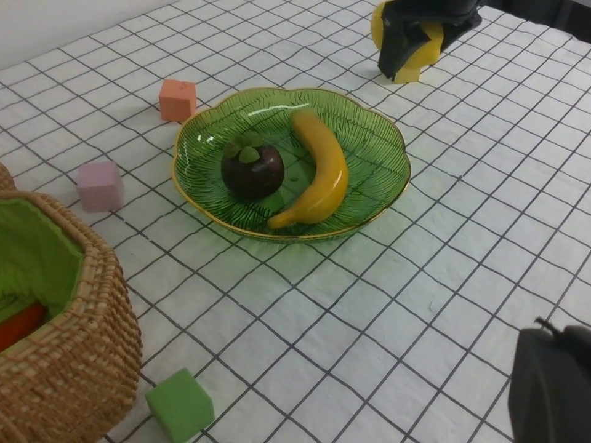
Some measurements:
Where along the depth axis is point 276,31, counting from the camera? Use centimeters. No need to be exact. 85 centimeters
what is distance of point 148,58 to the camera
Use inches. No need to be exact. 31 inches
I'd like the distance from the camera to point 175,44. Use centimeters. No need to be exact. 81 centimeters
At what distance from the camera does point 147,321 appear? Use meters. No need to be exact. 0.49 meters
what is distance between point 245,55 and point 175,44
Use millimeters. 102 millimeters
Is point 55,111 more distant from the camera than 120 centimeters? no
